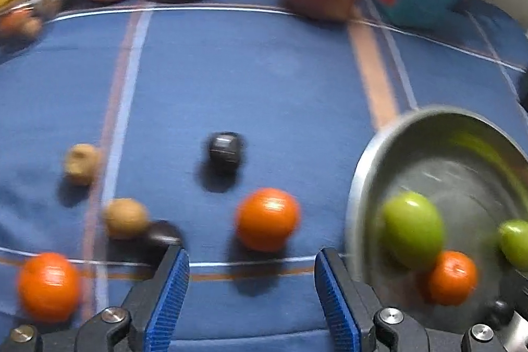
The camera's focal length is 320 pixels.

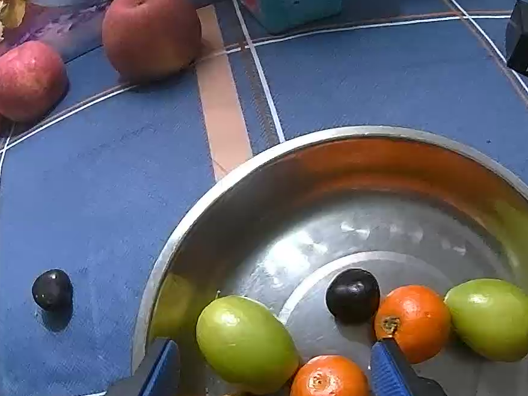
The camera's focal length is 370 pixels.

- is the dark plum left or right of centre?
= right
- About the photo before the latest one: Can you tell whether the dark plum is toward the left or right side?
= left
